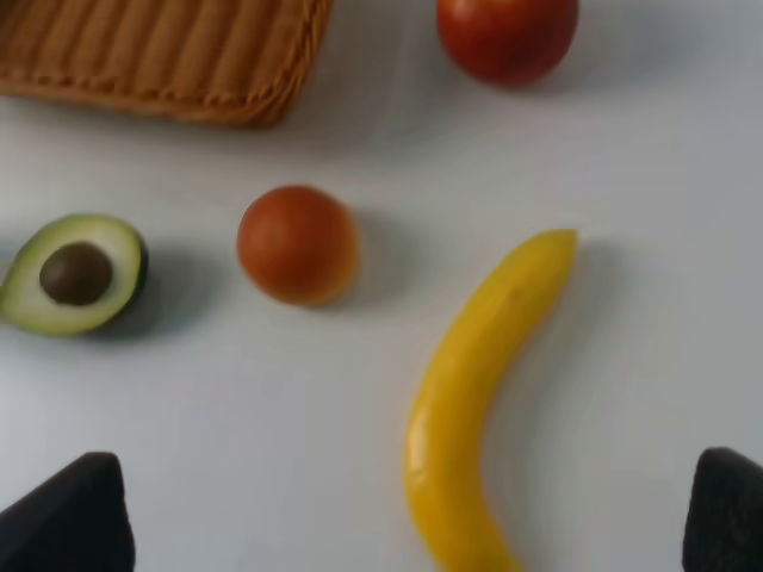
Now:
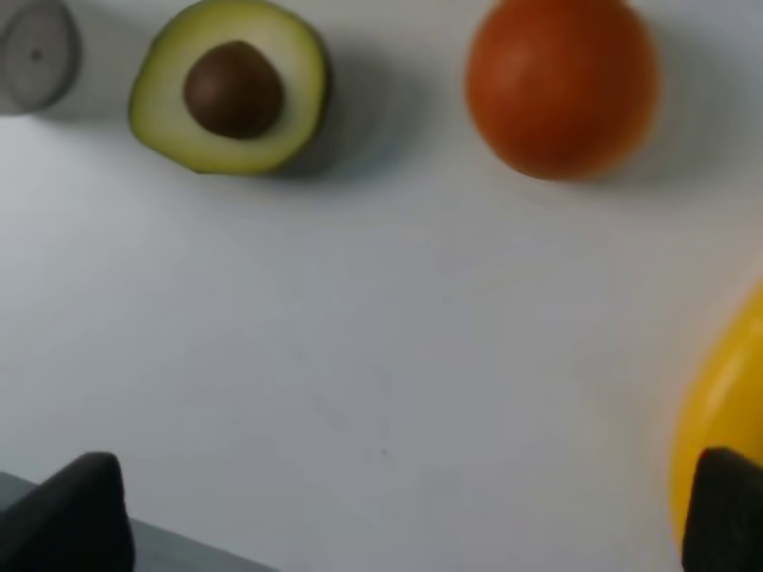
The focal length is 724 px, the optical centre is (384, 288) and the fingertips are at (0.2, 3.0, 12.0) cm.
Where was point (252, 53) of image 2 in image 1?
[90, 246]
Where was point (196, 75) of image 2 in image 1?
[48, 263]
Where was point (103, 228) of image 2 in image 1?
out of view
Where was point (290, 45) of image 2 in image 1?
[117, 239]
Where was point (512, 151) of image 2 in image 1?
[270, 286]
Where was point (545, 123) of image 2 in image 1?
[284, 260]
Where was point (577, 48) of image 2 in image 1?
[298, 214]
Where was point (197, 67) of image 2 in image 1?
[49, 259]
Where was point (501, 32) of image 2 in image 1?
[254, 213]
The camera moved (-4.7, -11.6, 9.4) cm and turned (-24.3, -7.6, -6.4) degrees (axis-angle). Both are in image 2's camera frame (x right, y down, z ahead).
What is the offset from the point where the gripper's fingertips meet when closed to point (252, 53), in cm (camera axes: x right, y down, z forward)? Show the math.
Match in image 1: (90, 246)
Lens distortion: small
With the camera's turn undone = (90, 246) rotated by (24.3, 7.6, 6.4) degrees = (192, -113)
Parallax in y = -113 - 53 = -166 px
Pixels from centre = -113 - 288 = -401 px
Depth = (focal length * move down - pixels from centre * move ahead) / parallax = (724 * (-11.6) - (-401) * 9.4) / (-166) = (-8398.4 - (-3769.4)) / (-166) = -4629 / (-166) = 27.9 cm
Right of the camera = (x - centre x) * depth / focal length = (252 - 384) * 27.9 / 724 = -5.1 cm
Down from the camera = (y - centre y) * depth / focal length = (53 - 288) * 27.9 / 724 = -9.1 cm
From the fingertips = (right, down, depth) - fingertips = (-5.1, -9.1, 27.9) - (0.2, 3.0, 12.0) = (-5.3, -12.1, 15.9) cm
Would the fingertips close on that exact spot? no
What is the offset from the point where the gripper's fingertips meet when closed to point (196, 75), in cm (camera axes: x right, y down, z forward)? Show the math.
Match in image 1: (48, 263)
Lens distortion: small
With the camera's turn undone = (48, 263) rotated by (24.3, 7.6, 6.4) degrees = (150, -95)
Parallax in y = -95 - 75 = -170 px
Pixels from centre = -95 - 288 = -383 px
Depth = (focal length * move down - pixels from centre * move ahead) / parallax = (724 * (-11.6) - (-383) * 9.4) / (-170) = (-8398.4 - (-3600.2)) / (-170) = -4798.2 / (-170) = 28.2 cm
Right of the camera = (x - centre x) * depth / focal length = (196 - 384) * 28.2 / 724 = -7.3 cm
Down from the camera = (y - centre y) * depth / focal length = (75 - 288) * 28.2 / 724 = -8.3 cm
From the fingertips = (right, down, depth) - fingertips = (-7.3, -8.3, 28.2) - (0.2, 3.0, 12.0) = (-7.5, -11.3, 16.2) cm
Would the fingertips close on that exact spot? no
